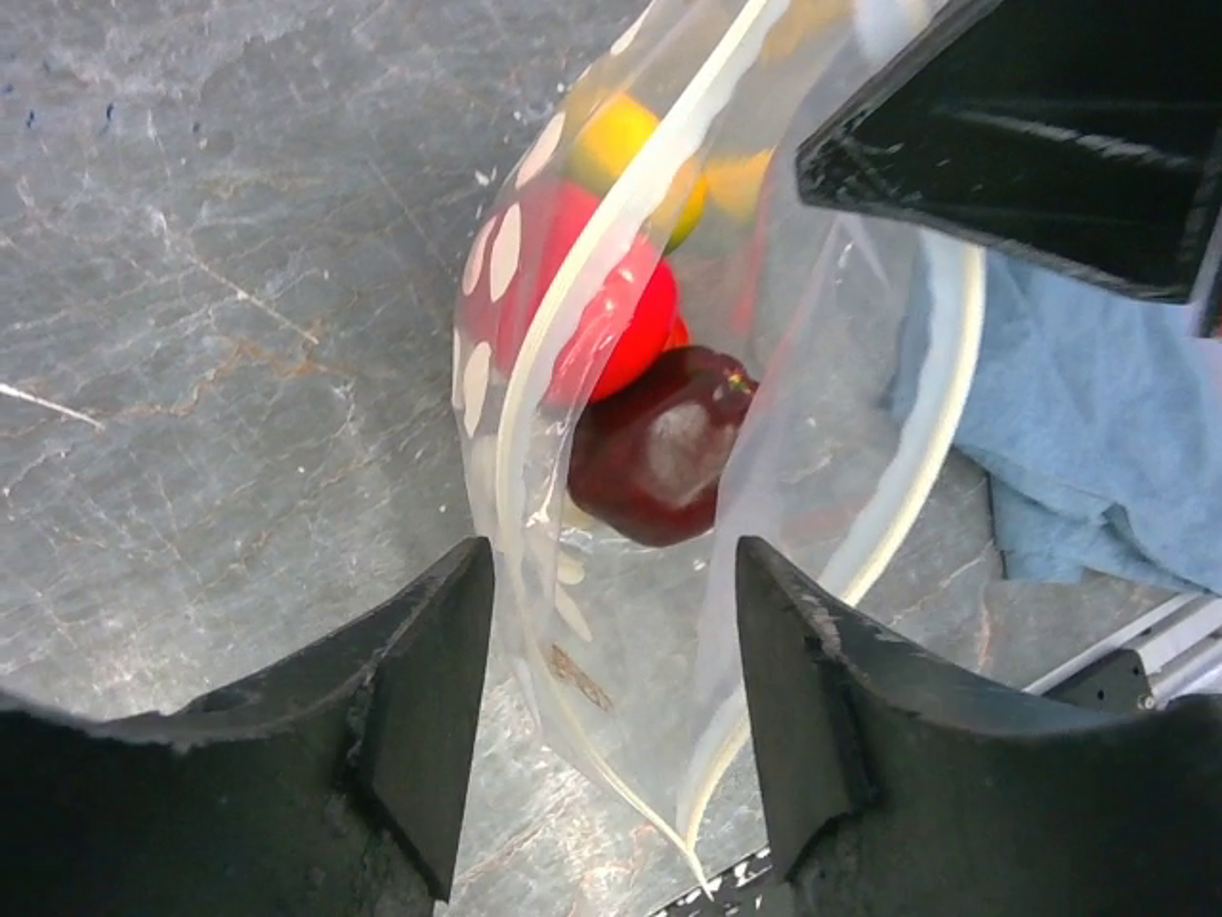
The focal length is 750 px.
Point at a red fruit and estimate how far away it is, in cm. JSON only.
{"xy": [652, 447], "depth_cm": 28.0}
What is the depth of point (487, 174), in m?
0.371
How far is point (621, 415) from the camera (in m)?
0.283
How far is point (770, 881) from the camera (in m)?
0.383
